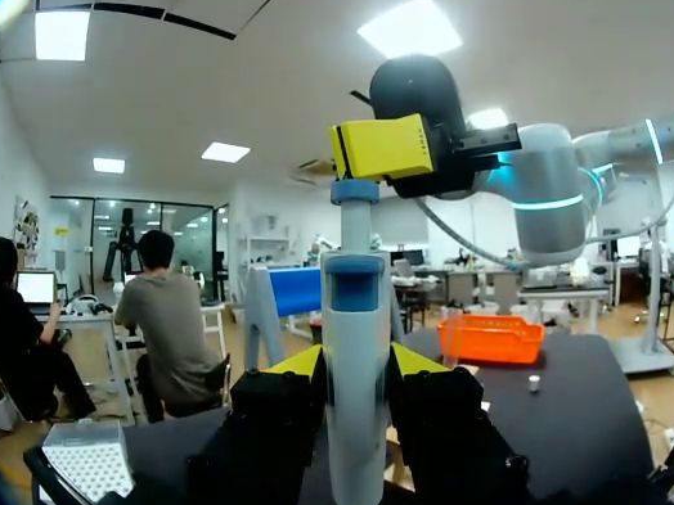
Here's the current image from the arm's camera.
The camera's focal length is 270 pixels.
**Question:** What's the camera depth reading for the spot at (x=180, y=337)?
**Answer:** 1.03 m

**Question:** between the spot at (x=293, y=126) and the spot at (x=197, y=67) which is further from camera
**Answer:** The spot at (x=293, y=126)

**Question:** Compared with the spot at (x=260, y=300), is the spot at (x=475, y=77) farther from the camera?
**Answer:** Yes

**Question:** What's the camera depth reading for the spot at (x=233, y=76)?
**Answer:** 1.93 m

